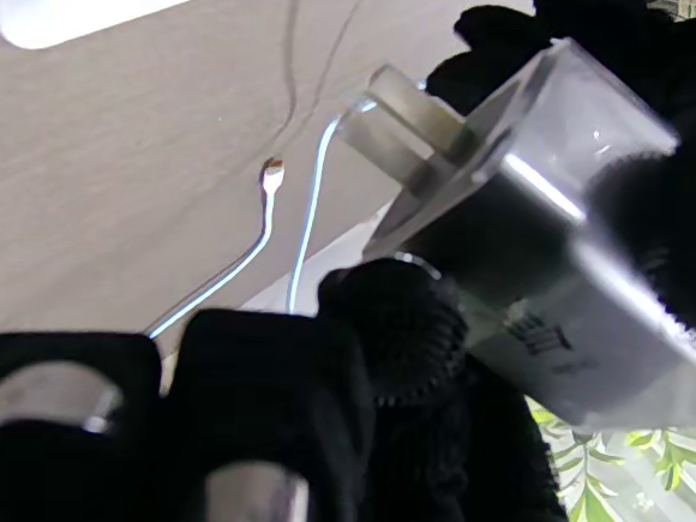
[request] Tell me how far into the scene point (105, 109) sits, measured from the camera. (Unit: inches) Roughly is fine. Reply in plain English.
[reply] Estimated at 8 in.
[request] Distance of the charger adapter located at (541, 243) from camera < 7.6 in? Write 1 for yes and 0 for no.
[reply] 1
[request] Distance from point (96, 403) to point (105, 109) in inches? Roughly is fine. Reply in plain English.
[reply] Roughly 6 in.
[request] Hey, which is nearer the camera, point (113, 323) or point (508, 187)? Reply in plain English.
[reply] Point (508, 187), by the look of it.
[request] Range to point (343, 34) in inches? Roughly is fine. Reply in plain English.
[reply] 12 in.
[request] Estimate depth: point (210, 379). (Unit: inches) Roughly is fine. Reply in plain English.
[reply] 3 in or so.
